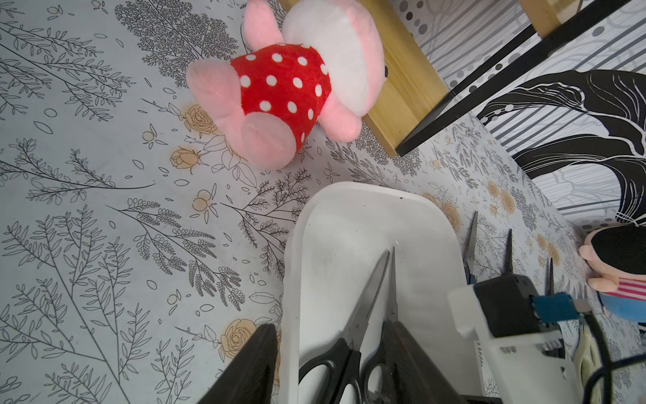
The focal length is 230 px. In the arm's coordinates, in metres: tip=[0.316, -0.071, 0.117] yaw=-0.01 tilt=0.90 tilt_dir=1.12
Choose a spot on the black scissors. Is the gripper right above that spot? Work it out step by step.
Black scissors: at (342, 359)
Where the gripper would land: (266, 309)
Gap right in the picture ≈ 0.066 m
Gap up in the picture ≈ -0.040 m
Picture right, in the arm's axes = (cos(yaw), sin(yaw)) = (cos(-0.01), sin(-0.01)) = (1.000, -0.010)
Picture up, in the arm's axes = (-sin(yaw), cos(yaw)) = (0.010, 1.000)
Move = gap right × picture right + gap up × picture up = 0.066 × (1.000, -0.010) + (-0.040) × (0.010, 1.000) = (0.066, -0.041) m
Goal = tip + move = (0.316, -0.071) + (0.066, -0.041) = (0.382, -0.112) m
Distance to move = √(0.066² + (-0.041)²) = 0.078 m
Lined up (within 0.02 m)? 0.078 ≥ 0.02, so no
